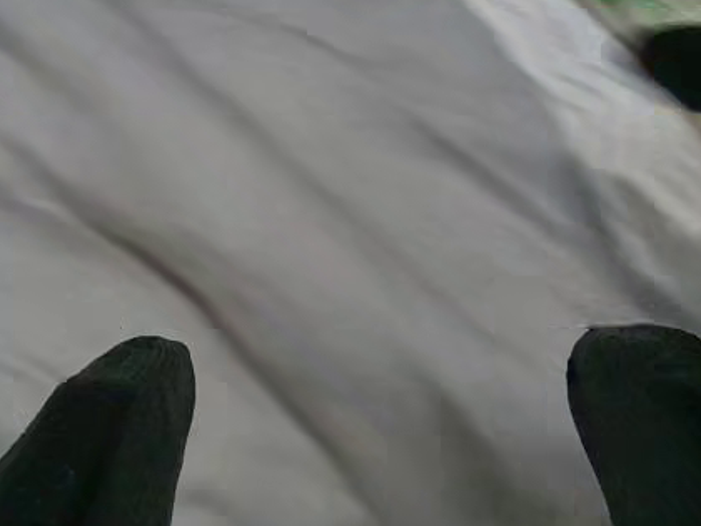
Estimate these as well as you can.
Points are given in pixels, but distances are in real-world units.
need distance the spot at pixel x=114, y=19 to the spot at pixel x=369, y=475 21.7 centimeters
Could you estimate how far the spot at pixel x=174, y=418 is from the camera? 9.5 centimeters
Less than 60 centimeters from the camera: is that where the spot at pixel x=369, y=475 is? yes
